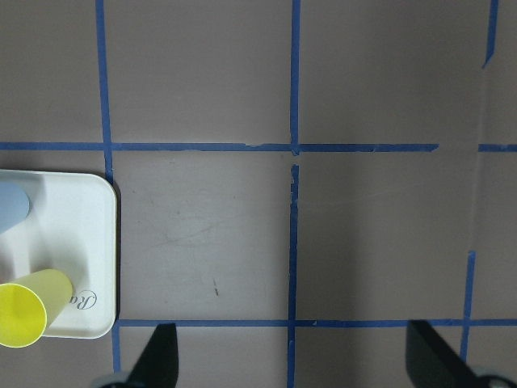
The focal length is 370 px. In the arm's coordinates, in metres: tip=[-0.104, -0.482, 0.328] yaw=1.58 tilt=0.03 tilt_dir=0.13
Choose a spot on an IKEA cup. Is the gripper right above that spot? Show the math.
IKEA cup: at (26, 323)
Where the gripper would land: (269, 205)
Gap right in the image ≈ -0.301 m
Gap up in the image ≈ -0.135 m
Image right, in the arm's axes = (cos(yaw), sin(yaw)) = (cos(1.58), sin(1.58)) = (-0.009, 1.000)
Image up, in the arm's axes = (-sin(yaw), cos(yaw)) = (-1.000, -0.009)
Move = gap right * image right + gap up * image up = -0.301 * (-0.009, 1.000) + (-0.135) * (-1.000, -0.009) = (0.138, -0.300) m
Goal = tip + move = (-0.104, -0.482) + (0.138, -0.300) = (0.034, -0.782) m
Length of the move = sqrt(0.138^2 + (-0.300)^2) = 0.330 m
Lined up (within 0.02 m)? 0.330 >= 0.02, so no
